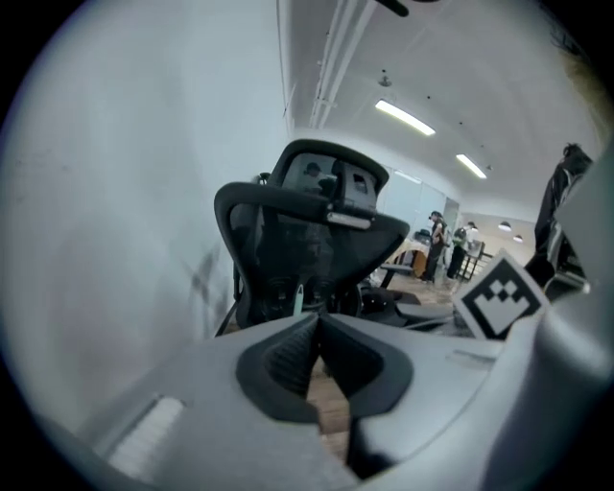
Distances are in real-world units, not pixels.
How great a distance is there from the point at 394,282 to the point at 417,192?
257.9 centimetres

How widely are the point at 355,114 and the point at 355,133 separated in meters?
0.439

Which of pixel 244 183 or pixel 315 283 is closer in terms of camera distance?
pixel 244 183

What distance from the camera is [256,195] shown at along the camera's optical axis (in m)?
0.238

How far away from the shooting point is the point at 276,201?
246mm

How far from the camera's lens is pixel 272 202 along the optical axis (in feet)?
0.806

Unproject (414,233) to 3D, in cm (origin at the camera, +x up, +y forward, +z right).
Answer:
(28.0, 349.1, 283.9)

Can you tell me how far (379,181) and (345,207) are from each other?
16.3 cm

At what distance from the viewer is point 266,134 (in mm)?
1081

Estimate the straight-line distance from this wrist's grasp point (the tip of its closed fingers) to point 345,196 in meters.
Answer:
0.185

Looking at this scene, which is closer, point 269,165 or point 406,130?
point 269,165

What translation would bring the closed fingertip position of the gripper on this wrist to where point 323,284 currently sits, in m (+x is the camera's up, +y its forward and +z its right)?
(-0.103, 0.429, 0.037)

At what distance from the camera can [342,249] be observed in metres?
0.412

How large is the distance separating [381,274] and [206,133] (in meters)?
2.708

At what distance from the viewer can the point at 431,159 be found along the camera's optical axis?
293.1cm

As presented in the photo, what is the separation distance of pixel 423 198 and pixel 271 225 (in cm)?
446.1

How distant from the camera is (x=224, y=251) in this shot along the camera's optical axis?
2.616 feet

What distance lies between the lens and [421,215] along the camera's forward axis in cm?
338.2

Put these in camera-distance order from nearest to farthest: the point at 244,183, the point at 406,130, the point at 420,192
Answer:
1. the point at 244,183
2. the point at 406,130
3. the point at 420,192

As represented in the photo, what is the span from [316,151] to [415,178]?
417.6 cm

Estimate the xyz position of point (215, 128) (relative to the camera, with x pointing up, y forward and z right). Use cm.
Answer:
(47.3, 43.2, -39.8)

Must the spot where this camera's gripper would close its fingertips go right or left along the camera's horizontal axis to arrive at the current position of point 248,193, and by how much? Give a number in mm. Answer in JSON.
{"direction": "left", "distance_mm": 120}

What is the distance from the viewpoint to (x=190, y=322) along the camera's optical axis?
0.479 meters

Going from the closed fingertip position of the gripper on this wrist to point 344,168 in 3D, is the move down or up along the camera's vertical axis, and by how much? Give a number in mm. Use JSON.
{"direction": "up", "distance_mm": 197}

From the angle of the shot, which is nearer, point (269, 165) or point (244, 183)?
point (244, 183)

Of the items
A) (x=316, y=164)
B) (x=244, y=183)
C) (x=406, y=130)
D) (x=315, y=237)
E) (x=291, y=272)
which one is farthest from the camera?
(x=406, y=130)

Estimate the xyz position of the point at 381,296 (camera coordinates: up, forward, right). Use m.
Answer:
(-0.287, 0.706, 0.372)
